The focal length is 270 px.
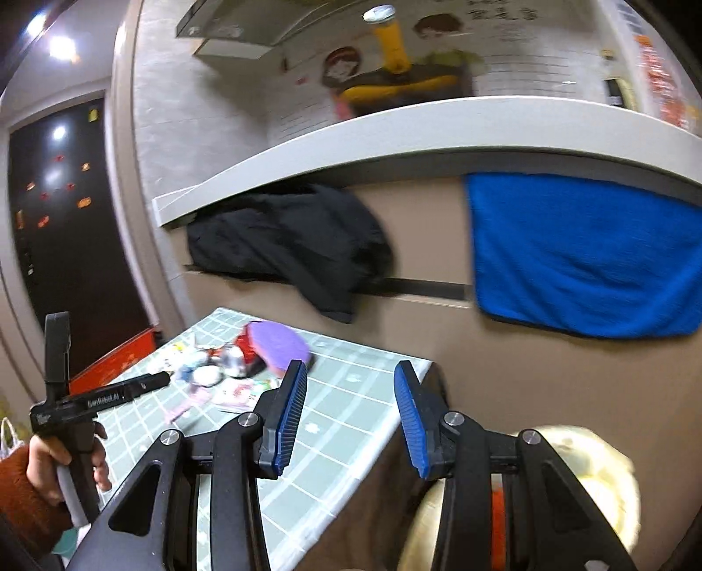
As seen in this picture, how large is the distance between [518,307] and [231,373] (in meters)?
0.43

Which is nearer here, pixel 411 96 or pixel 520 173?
pixel 520 173

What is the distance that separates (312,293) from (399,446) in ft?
0.86

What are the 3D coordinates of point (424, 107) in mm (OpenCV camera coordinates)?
(76, -193, 217)

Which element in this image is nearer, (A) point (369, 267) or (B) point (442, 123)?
(B) point (442, 123)

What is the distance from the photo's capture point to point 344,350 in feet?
1.43

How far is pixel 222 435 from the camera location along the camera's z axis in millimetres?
67

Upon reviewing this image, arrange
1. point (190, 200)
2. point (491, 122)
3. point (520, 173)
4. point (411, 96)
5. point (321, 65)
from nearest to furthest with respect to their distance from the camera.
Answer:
point (491, 122) → point (520, 173) → point (411, 96) → point (190, 200) → point (321, 65)

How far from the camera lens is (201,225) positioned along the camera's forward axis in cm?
60.3

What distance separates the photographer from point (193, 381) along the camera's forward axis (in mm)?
401

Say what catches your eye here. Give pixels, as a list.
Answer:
- pale bin (584,475)

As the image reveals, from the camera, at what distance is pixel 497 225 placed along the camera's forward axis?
9.55 inches

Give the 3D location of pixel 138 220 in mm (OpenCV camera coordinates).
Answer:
(-719, -264, 685)

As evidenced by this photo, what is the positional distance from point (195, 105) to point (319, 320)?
1015mm

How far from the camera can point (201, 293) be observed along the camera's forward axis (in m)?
0.80

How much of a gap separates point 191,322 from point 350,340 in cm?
75.8

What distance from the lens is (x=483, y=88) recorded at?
548mm

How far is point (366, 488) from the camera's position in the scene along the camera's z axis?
8.97 inches
